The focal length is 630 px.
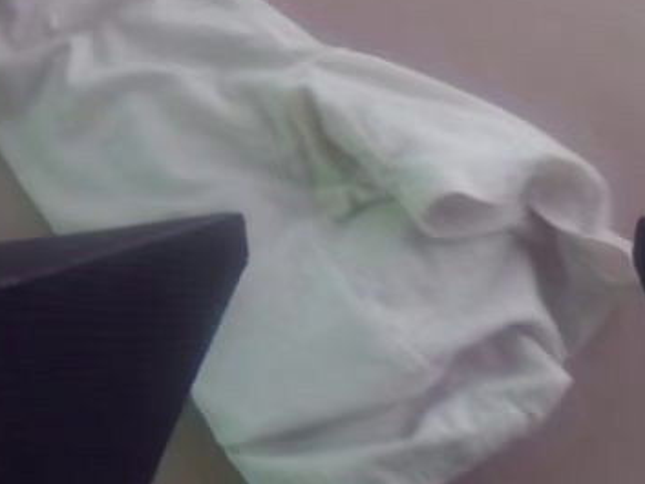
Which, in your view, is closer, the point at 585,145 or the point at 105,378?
the point at 105,378

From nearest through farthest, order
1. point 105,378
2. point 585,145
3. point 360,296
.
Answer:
point 105,378
point 360,296
point 585,145

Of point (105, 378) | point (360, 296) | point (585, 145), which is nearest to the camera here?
point (105, 378)

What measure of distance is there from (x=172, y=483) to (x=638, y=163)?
0.270m

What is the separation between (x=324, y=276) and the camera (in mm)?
221

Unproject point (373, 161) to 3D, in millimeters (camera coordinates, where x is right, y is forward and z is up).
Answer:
(18, 218, 28)

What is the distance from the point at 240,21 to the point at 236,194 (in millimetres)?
87

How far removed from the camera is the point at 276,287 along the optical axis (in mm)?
230

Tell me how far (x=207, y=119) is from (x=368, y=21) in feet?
0.307

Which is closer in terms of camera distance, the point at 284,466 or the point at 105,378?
the point at 105,378

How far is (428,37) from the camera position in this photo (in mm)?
290

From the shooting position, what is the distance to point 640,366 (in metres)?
0.263

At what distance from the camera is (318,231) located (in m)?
0.227

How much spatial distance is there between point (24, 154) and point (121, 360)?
26.4cm

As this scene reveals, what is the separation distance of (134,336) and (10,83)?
273mm

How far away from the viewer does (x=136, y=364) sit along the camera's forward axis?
0.083 metres

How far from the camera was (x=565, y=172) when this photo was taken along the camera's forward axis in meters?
0.221

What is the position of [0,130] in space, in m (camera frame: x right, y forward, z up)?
(-0.176, 0.306, 0.048)

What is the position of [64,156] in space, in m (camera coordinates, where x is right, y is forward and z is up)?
(-0.130, 0.295, 0.035)

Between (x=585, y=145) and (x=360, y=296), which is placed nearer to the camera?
(x=360, y=296)

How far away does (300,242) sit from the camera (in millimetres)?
227

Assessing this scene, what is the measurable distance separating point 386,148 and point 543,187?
0.198 ft

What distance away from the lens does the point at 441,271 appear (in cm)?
21.3
